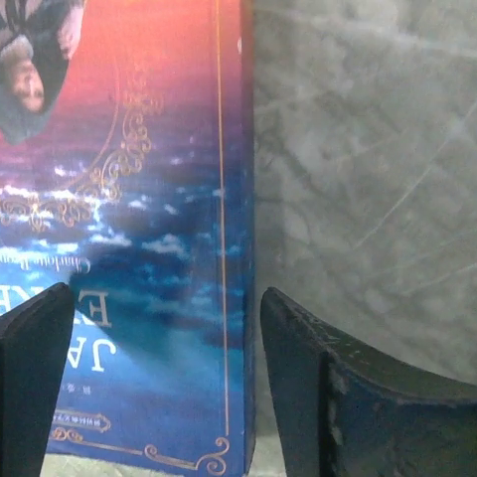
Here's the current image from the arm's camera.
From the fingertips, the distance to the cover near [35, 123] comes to 6.9cm.
